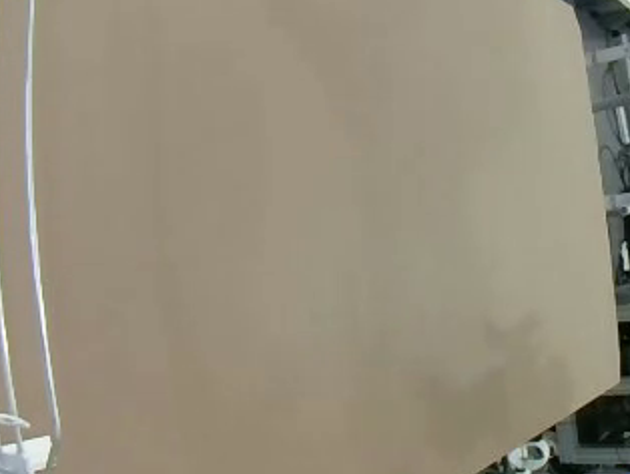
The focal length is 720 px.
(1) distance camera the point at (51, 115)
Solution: Maybe 40 centimetres.
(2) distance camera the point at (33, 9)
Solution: Maybe 37 centimetres.
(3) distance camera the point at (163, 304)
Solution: Maybe 45 centimetres.
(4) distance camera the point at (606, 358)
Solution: Maybe 99 centimetres.
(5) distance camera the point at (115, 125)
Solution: Maybe 44 centimetres.
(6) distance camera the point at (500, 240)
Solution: Maybe 78 centimetres.
